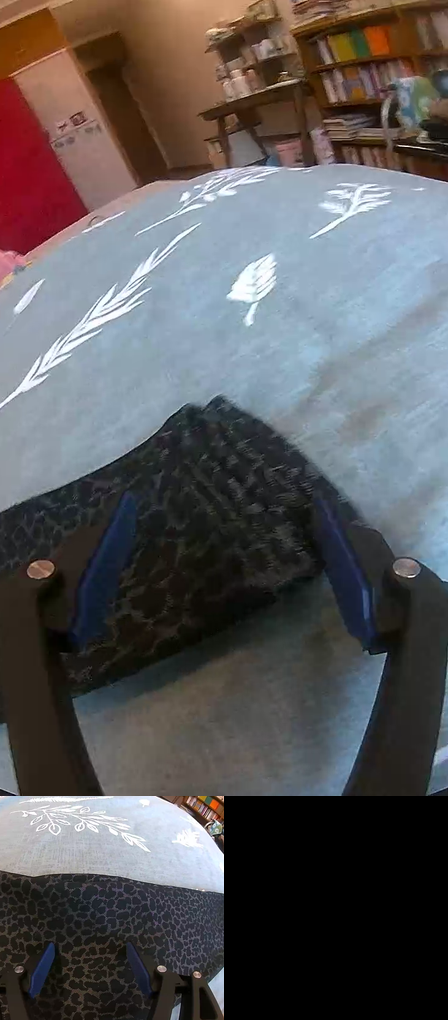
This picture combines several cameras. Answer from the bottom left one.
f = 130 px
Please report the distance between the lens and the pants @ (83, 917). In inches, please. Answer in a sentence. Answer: The range from the camera to the pants @ (83, 917) is 5.0 inches.
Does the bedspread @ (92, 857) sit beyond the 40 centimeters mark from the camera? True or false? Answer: false
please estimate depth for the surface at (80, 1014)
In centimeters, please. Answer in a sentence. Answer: The range from the camera to the surface at (80, 1014) is 8.5 centimeters.
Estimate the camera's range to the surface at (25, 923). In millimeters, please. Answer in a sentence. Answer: Along the camera's viewing axis, the surface at (25, 923) is 107 millimeters out.
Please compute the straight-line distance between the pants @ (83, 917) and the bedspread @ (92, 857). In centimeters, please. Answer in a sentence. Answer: The real-world distance between the pants @ (83, 917) and the bedspread @ (92, 857) is approximately 9.1 centimeters.
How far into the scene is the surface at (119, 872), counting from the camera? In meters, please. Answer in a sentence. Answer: In this image, the depth of the surface at (119, 872) is roughly 0.171 meters.
